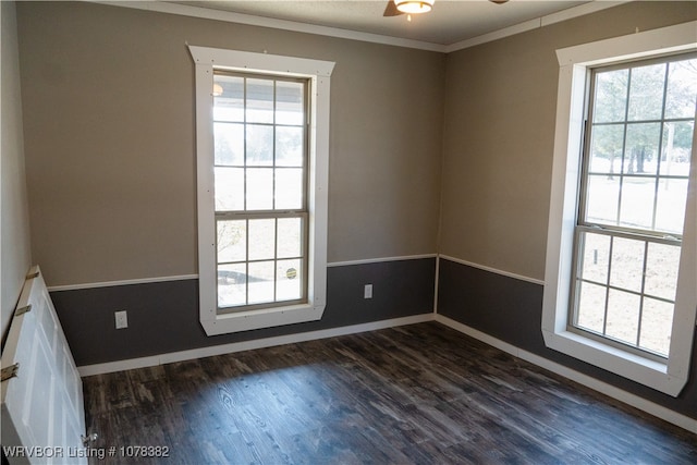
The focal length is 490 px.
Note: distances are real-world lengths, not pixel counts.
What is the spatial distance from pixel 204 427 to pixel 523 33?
3.41 m

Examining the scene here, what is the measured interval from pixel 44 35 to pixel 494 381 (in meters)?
3.63

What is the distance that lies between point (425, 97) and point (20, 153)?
307cm

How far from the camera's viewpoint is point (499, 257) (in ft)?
12.9

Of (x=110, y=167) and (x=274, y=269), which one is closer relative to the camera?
(x=110, y=167)

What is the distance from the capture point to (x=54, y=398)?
2.11 meters

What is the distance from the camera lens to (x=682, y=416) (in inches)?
110

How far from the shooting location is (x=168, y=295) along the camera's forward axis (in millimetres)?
3508

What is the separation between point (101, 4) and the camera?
310 centimetres

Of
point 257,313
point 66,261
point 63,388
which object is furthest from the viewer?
point 257,313

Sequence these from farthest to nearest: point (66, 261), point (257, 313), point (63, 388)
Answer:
1. point (257, 313)
2. point (66, 261)
3. point (63, 388)

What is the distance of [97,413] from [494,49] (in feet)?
12.3

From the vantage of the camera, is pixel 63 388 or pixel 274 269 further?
pixel 274 269

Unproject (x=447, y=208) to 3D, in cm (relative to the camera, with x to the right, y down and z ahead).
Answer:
(90, -22, 446)

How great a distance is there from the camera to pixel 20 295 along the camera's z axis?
2.42 m

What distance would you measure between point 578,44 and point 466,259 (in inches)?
73.8

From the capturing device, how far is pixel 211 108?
3.46 metres

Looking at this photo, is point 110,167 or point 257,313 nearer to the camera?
point 110,167

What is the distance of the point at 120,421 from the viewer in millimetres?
2734

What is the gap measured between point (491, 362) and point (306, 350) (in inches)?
56.0

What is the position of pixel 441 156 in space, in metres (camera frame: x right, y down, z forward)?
(0.85, -0.70, 4.48)

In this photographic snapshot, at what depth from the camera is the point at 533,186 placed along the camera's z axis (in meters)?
3.61

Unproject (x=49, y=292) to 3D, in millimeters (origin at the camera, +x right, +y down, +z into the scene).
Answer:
(-1904, 381, 3115)
